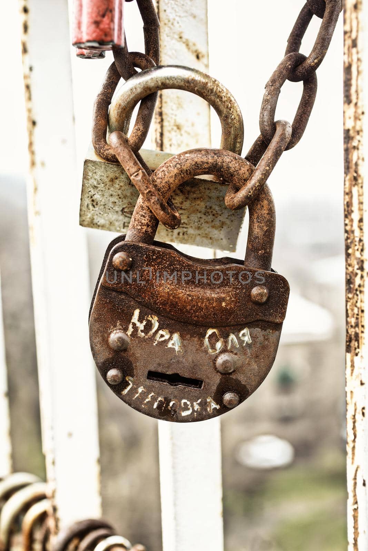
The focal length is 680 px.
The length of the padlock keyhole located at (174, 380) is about 26 millimeters.
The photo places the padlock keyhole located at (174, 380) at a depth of 308 millimeters.
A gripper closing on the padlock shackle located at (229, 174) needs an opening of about 56 millimeters.
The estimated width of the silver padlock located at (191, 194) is 68 millimeters.
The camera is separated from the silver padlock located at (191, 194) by 327 millimeters.
